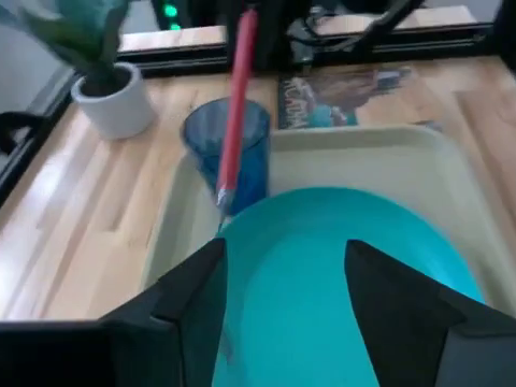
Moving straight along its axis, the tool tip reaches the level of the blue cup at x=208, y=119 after 27.6 cm.
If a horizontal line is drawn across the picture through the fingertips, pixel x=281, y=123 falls above it.
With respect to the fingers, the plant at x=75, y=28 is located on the left.
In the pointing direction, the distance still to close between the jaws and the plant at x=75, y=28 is 36.3 cm.
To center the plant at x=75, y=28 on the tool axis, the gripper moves 23.8 cm left and 10.4 cm up.
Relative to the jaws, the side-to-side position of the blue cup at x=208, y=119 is 7.0 cm left.
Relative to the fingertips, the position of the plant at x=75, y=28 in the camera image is higher.
